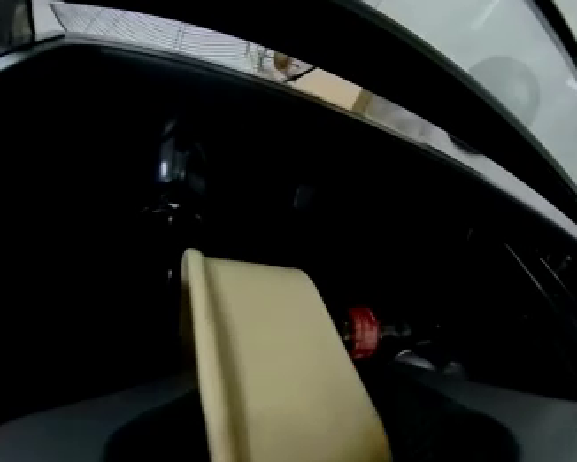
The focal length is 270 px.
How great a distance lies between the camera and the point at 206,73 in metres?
0.131

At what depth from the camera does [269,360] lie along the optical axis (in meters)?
0.063

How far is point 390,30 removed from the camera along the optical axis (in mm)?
123

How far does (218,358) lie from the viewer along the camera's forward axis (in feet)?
0.198

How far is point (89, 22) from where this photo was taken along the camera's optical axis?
1.233 ft

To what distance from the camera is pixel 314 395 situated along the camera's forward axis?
60 mm

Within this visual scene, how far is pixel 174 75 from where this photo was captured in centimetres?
12.6

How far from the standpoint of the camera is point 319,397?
2.36 inches

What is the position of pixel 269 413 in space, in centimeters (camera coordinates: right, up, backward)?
(-0.5, -4.3, -5.6)

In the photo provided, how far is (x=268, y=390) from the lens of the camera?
0.193 feet
